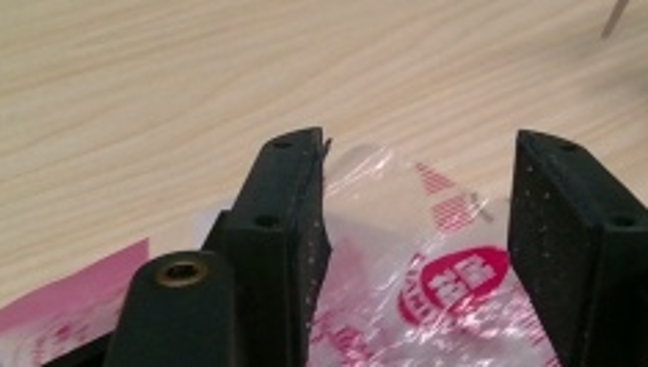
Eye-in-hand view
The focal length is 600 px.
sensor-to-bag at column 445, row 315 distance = 142 mm.
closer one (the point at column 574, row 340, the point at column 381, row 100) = The point at column 574, row 340.
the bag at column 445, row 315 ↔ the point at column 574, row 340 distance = 62 mm.
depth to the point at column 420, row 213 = 157 mm.
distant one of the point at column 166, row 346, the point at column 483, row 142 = The point at column 483, row 142.
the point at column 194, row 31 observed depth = 295 mm.
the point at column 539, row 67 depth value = 273 mm.
